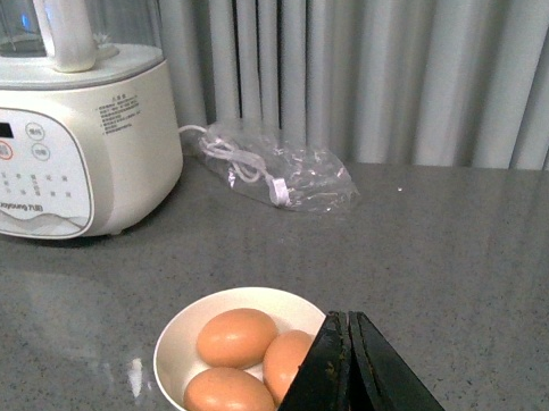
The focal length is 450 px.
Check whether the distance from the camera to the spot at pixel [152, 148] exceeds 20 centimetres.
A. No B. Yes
B

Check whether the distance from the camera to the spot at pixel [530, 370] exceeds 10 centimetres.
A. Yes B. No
A

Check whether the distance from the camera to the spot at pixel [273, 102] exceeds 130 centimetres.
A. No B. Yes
A

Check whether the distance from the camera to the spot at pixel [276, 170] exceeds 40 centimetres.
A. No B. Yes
B

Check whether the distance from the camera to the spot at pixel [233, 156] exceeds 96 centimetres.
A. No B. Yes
A

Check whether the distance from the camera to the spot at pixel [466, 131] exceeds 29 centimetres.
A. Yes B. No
A

